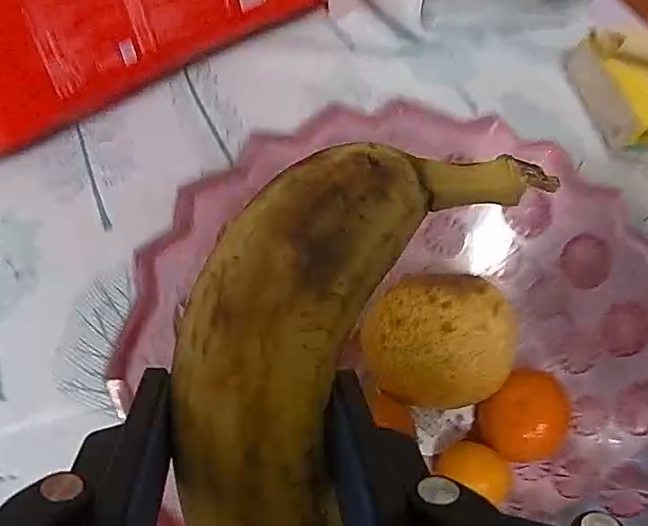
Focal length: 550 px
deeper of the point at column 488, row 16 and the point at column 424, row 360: The point at column 488, row 16.
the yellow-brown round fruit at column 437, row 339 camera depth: 0.22 metres.
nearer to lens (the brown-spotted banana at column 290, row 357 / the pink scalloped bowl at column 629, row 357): The brown-spotted banana.
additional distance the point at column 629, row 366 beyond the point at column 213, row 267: 0.14 metres.
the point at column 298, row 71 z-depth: 0.38 metres.
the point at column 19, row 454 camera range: 0.23 metres.
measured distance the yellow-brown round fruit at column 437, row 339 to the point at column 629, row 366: 0.12 metres.
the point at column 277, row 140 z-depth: 0.26 metres.
